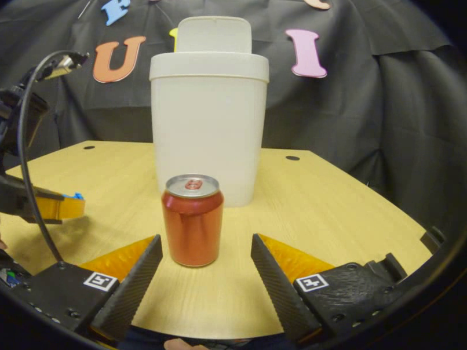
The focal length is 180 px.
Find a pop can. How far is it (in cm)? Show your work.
Position in the image: (192, 220)
Endpoints: (164, 221), (222, 221)
Size in the image = 222 - 164 = 58 px
Actual size ≈ 5.8 cm
Distance = focal length · actual size / size in the image = 180 · 5.8 / 58 = 18.0 cm
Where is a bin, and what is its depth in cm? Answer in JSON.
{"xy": [208, 123], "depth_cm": 28.7}
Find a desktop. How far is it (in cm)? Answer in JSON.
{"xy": [329, 215], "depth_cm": 28.6}
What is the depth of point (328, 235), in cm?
23.2
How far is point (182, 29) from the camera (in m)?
0.378
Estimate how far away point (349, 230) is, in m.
0.233
